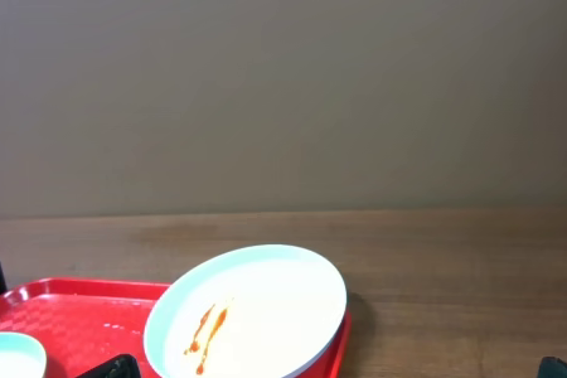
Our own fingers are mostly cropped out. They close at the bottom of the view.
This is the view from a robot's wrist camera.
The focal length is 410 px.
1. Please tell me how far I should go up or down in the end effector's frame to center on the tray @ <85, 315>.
The TCP, moving up or down in the gripper frame to center on the tray @ <85, 315>, needs to go 0.195 meters down.
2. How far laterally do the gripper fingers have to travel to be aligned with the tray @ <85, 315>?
Measured sideways from the fingers, the position of the tray @ <85, 315> is 0.270 meters left.
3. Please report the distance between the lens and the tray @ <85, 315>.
The tray @ <85, 315> sits 0.430 meters from the camera.
